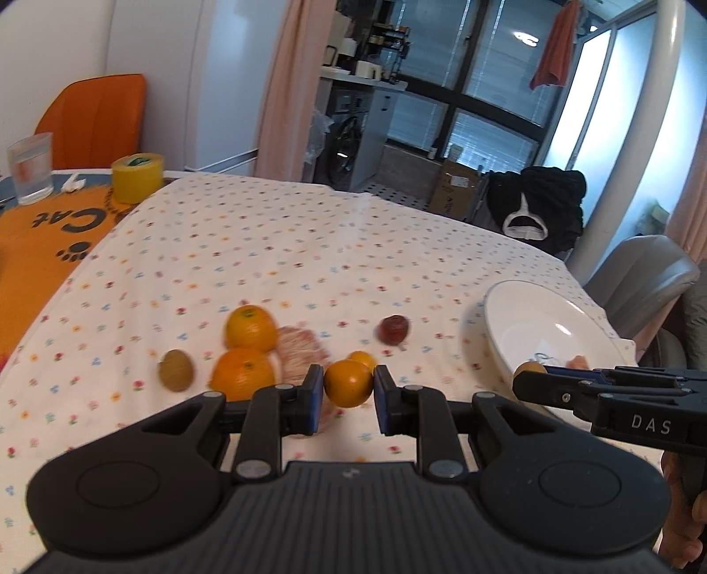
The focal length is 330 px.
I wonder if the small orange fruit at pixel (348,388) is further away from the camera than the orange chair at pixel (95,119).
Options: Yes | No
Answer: No
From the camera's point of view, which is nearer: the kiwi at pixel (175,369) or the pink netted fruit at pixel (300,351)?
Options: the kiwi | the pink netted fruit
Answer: the kiwi
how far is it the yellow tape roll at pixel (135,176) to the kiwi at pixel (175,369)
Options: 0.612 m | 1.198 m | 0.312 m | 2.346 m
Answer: 0.312 m
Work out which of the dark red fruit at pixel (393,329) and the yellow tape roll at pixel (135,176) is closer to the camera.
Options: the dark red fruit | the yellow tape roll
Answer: the dark red fruit
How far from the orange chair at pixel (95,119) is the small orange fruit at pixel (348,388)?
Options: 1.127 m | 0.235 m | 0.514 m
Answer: 1.127 m
